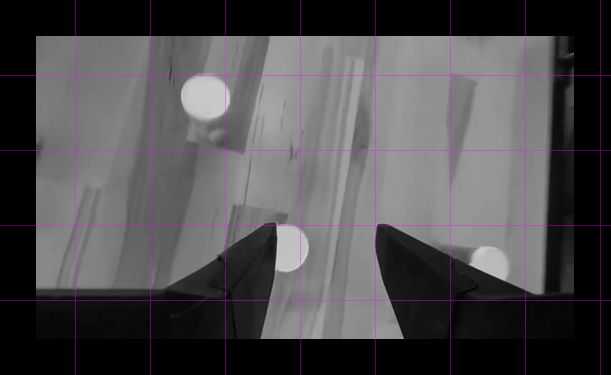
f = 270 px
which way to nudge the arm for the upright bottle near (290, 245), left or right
left

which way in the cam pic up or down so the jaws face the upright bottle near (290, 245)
down

